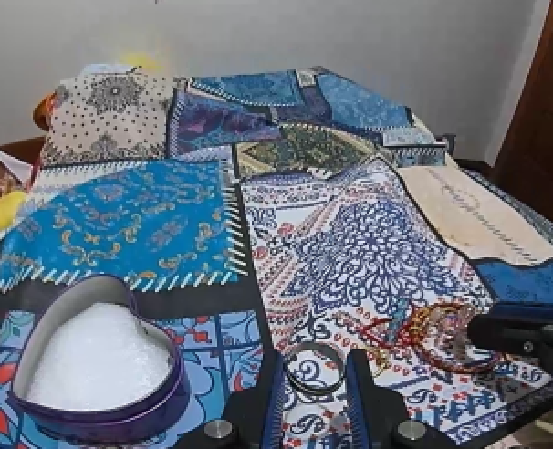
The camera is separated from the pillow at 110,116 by 21.3 inches.
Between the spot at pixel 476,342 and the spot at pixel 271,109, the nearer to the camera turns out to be the spot at pixel 476,342.
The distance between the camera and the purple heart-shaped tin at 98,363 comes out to 6.9 inches.
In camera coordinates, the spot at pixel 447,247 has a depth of 10.7 inches.
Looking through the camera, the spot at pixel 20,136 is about 49.2 inches away.
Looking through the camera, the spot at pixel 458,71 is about 65.7 inches away.
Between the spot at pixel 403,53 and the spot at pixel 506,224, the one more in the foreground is the spot at pixel 506,224.
